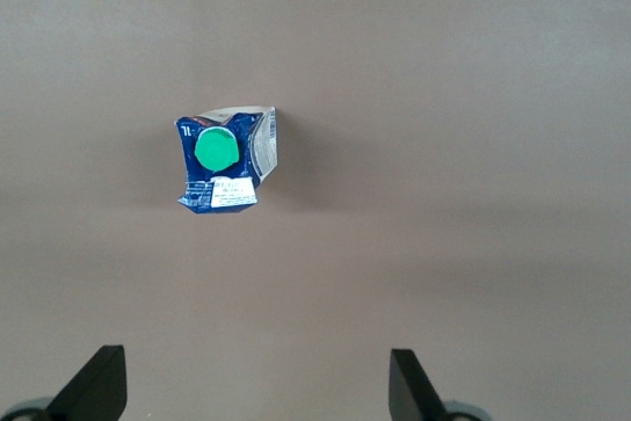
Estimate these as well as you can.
Input: please estimate depth for the green cap seen at (217, 151)
Give it in centimeters.
Output: roughly 34.3 centimeters
Input: Horizontally speaking, is the green cap seen at (217, 151) right of the tool tip?
Output: no
